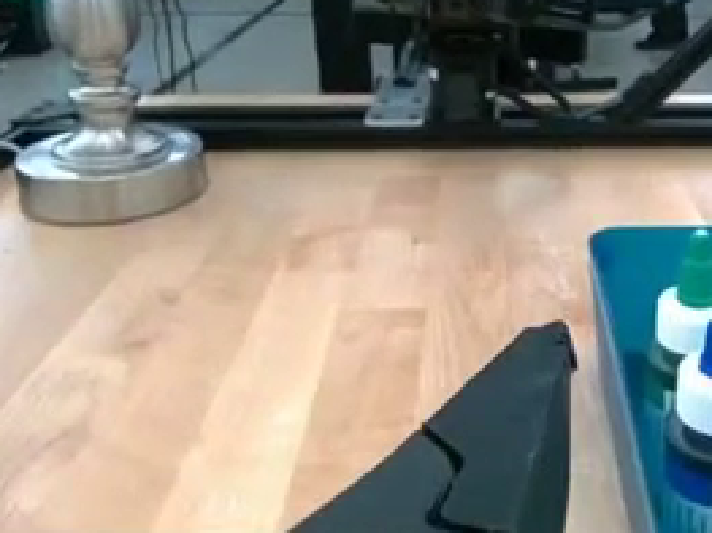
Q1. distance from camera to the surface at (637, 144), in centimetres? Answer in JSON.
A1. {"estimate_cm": 73.4}

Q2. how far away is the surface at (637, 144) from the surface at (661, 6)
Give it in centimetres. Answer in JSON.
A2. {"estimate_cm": 34.9}

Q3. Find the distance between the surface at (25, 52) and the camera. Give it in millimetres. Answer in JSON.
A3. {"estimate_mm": 5120}

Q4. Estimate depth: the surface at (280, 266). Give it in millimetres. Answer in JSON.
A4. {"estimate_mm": 572}

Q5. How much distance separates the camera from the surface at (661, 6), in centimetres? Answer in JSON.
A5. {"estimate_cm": 98.8}

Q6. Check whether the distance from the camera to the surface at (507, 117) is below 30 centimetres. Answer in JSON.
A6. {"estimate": false}

